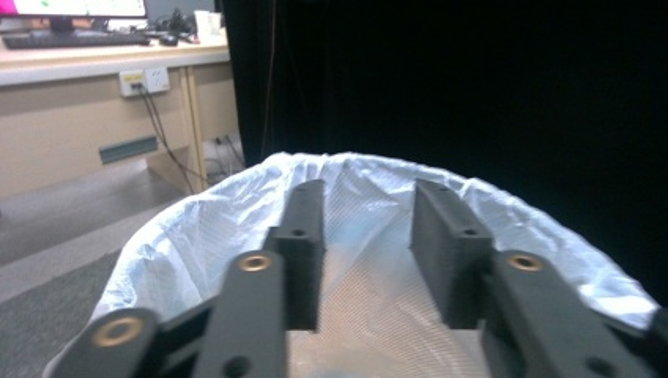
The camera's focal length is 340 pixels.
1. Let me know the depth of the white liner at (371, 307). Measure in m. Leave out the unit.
0.304
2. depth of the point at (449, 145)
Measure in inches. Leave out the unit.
43.0
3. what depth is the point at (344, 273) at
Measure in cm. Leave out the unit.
29.2
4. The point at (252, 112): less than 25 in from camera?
no
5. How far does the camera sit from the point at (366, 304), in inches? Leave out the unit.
11.9
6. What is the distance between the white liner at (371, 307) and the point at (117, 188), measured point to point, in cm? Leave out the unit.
185.6
